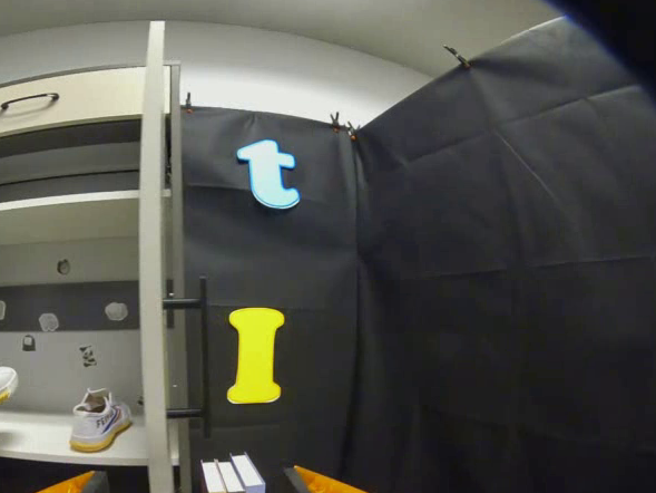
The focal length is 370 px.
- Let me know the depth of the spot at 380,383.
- Looks like 1.059 m.
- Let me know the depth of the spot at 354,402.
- Looks like 1.108 m.
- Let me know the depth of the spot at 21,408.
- Looks like 0.478 m.
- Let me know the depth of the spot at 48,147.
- Looks like 0.505 m.
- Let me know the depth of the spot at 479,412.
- Looks like 0.731 m.
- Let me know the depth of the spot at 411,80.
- Looks like 1.930 m.
